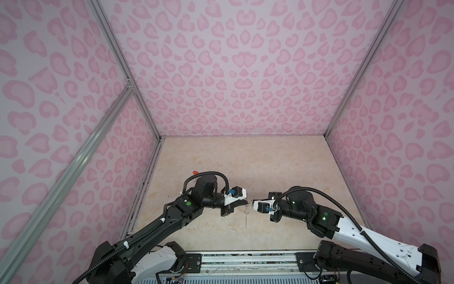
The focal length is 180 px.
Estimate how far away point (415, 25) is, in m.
0.65
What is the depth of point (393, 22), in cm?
73.1
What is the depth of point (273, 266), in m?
0.75
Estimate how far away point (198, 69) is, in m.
0.92
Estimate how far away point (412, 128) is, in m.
0.69
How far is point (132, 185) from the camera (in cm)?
98.3
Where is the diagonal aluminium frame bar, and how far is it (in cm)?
(128, 90), 90.0 cm
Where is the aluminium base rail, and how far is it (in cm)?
(275, 263), 75.9 cm
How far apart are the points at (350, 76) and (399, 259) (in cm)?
86.1
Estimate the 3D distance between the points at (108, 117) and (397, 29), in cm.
126.1
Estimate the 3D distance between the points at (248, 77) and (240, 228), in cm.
77.0
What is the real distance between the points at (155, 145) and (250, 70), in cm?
80.8
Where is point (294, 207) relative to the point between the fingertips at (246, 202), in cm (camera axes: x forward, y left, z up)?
-14.3, -13.9, 2.8
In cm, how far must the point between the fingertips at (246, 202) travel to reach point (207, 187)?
20.5
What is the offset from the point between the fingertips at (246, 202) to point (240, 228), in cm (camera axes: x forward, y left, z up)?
14.4, 1.7, -16.3
